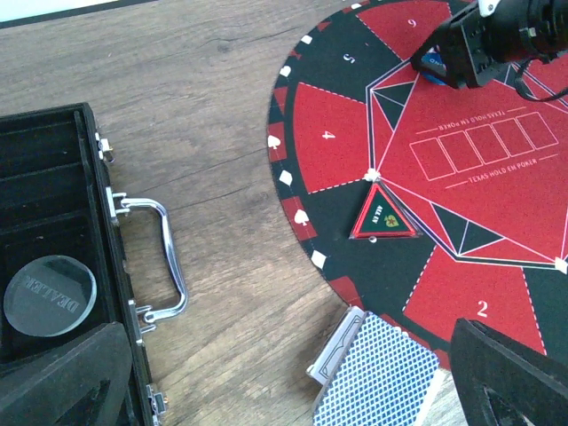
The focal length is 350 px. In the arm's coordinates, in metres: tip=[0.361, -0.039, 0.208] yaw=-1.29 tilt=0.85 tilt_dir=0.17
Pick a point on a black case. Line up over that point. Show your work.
Black case: pixel (58, 210)
Going straight down, the gripper lands at: (258, 357)
Offset right in the picture ~ -0.172 m
Offset up in the picture ~ 0.113 m
Picture right, in the arm's axes = (cos(yaw), sin(yaw)) = (cos(-1.29), sin(-1.29)) = (0.277, -0.961)
Picture up, in the arm's axes = (-sin(yaw), cos(yaw)) = (0.961, 0.277)
Move = offset right * picture right + offset up * picture up = -0.172 * (0.277, -0.961) + 0.113 * (0.961, 0.277) = (0.061, 0.197) m
New position = tip + move = (0.361, -0.039) + (0.061, 0.197) = (0.422, 0.158) m
Distance to move = sqrt(0.061**2 + 0.197**2) = 0.206 m
Lined up to begin with (within 0.02 m)? 0.206 >= 0.02, so no
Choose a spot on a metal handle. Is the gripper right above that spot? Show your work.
Metal handle: pixel (129, 204)
Going straight down, the gripper lands at: (258, 357)
Offset right in the picture ~ -0.109 m
Offset up in the picture ~ 0.115 m
Picture right, in the arm's axes = (cos(yaw), sin(yaw)) = (cos(-1.29), sin(-1.29)) = (0.277, -0.961)
Picture up, in the arm's axes = (-sin(yaw), cos(yaw)) = (0.961, 0.277)
Move = offset right * picture right + offset up * picture up = -0.109 * (0.277, -0.961) + 0.115 * (0.961, 0.277) = (0.080, 0.137) m
New position = tip + move = (0.361, -0.039) + (0.080, 0.137) = (0.441, 0.098) m
Distance to move = sqrt(0.080**2 + 0.137**2) = 0.159 m
Lined up (within 0.02 m)? 0.159 >= 0.02, so no
